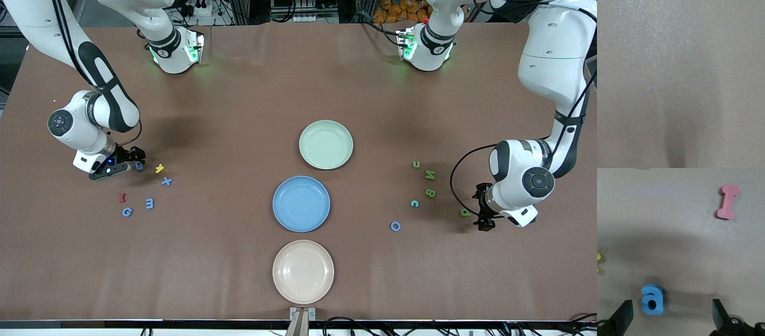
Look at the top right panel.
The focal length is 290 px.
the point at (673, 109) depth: 6.8 inches
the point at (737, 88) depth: 7.0 inches
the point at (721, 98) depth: 7.0 inches
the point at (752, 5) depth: 7.1 inches
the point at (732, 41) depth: 7.0 inches
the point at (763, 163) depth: 7.1 inches
